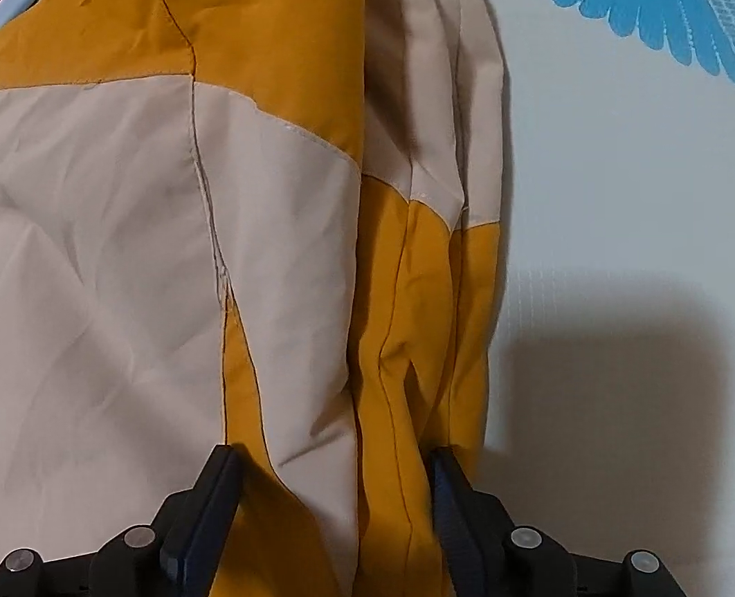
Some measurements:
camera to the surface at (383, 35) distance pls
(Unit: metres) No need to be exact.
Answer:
0.12 metres.
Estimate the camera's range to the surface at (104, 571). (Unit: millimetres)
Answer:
54 millimetres.
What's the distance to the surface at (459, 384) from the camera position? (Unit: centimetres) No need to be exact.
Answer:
11 centimetres.
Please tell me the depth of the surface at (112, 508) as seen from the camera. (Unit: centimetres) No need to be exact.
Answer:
13 centimetres.
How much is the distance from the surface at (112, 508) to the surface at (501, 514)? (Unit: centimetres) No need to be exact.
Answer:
14 centimetres.
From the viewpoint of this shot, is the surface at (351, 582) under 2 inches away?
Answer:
Nope.
